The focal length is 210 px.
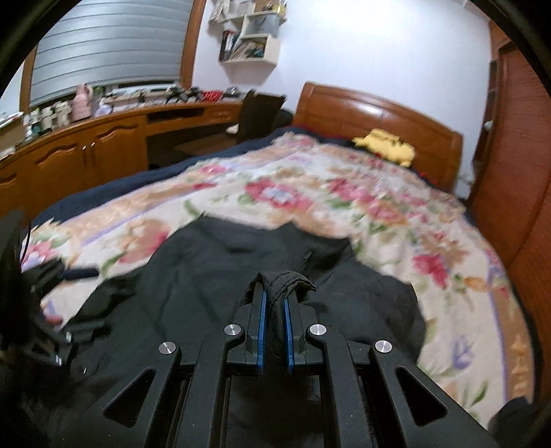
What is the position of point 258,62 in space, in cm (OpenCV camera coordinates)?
(-14.6, -159.8, 148.6)

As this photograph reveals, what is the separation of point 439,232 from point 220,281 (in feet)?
2.507

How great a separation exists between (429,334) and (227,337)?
1.260 ft

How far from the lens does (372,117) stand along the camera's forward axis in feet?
4.522

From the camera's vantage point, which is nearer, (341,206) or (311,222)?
(311,222)

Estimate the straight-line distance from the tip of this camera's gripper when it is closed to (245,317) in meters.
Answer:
0.042

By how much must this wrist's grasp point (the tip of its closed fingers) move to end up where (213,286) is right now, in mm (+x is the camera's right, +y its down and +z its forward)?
(-76, 26, 122)

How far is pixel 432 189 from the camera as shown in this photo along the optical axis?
3.777ft

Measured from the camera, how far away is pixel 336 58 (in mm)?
1312

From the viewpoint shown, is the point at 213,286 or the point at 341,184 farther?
the point at 341,184

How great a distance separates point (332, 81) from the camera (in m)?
1.441

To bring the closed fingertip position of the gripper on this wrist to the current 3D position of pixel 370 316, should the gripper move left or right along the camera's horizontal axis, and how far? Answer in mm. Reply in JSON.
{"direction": "right", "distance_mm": 111}

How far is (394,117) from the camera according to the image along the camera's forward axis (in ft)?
4.268

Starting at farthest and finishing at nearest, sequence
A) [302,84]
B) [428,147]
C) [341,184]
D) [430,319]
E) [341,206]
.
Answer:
[302,84] > [428,147] > [341,184] > [341,206] > [430,319]

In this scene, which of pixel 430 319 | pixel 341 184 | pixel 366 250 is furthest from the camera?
pixel 341 184

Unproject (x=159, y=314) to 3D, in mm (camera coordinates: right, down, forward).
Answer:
(-136, 94, 216)

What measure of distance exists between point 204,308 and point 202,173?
596mm

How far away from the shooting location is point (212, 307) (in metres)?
0.224

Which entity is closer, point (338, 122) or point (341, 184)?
point (341, 184)

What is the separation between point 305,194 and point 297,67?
5.359ft

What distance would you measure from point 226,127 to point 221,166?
1.098 meters

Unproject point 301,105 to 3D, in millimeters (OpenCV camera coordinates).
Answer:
(237, -1132, 1599)

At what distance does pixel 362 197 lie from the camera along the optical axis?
74.3cm

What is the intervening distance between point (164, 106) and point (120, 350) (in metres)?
1.361

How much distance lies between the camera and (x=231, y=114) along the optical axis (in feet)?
5.169

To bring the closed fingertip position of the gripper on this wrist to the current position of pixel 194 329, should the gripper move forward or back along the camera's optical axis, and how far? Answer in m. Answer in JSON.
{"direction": "forward", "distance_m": 0.068}

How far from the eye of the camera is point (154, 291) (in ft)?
0.790
